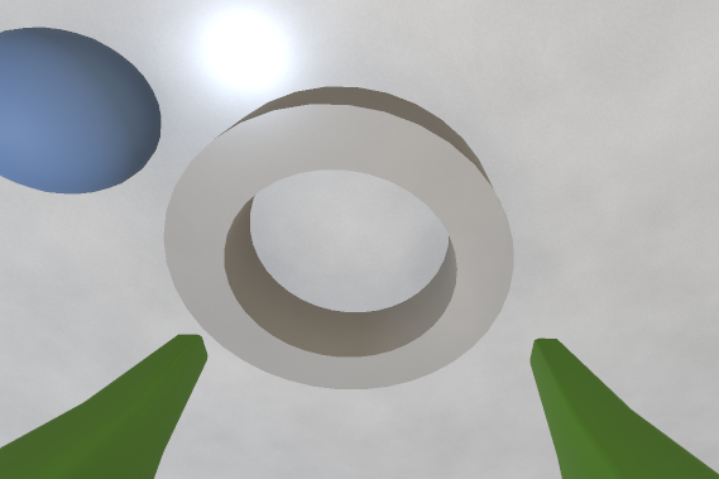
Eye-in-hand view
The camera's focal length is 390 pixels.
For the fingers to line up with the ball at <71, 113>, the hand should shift 6.6 centimetres left.
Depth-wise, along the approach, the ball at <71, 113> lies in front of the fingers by 0.8 centimetres.
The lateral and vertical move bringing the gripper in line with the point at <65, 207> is 11.5 centimetres left and 2.2 centimetres up.
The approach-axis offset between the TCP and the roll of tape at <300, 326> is 3.3 centimetres.
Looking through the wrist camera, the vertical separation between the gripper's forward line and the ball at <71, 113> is 6.6 centimetres up.
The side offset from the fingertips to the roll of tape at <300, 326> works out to 3.1 centimetres left.
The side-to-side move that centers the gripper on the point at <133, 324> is 10.8 centimetres left.
